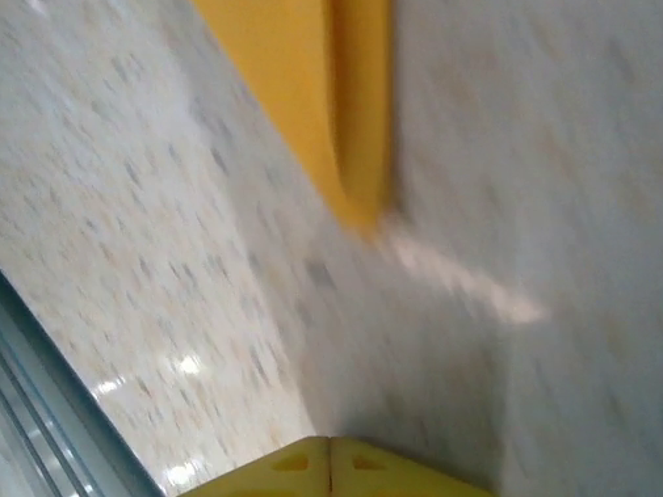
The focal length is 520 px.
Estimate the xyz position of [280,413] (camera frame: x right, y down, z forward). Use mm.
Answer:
(-11, 35, 106)

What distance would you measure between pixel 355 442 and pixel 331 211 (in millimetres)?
39

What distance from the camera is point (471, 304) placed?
0.234 feet

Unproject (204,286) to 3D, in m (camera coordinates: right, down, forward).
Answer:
(-0.029, 0.009, 0.118)

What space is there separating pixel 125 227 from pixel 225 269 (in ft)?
0.15

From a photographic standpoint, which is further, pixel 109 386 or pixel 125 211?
pixel 109 386

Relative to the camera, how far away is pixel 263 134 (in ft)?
0.32

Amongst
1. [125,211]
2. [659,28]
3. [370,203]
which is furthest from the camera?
[125,211]

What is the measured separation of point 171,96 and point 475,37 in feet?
0.24

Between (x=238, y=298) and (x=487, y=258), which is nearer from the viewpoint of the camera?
(x=487, y=258)

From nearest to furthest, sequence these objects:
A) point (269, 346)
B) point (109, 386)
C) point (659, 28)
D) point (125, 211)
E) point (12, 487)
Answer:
point (659, 28)
point (269, 346)
point (125, 211)
point (109, 386)
point (12, 487)

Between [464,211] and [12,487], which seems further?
[12,487]

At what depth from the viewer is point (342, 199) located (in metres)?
0.08

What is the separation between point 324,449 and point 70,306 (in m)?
0.14

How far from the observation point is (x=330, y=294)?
0.296ft

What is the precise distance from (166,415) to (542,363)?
0.364 feet

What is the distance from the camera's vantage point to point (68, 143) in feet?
0.52

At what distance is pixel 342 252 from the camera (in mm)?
87

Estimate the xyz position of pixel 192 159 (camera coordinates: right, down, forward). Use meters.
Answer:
(-0.031, -0.020, 0.113)

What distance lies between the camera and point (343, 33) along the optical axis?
0.07 metres

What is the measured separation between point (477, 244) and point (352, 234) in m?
0.02

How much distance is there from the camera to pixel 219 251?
0.365ft

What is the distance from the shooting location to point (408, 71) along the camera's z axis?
0.239 feet
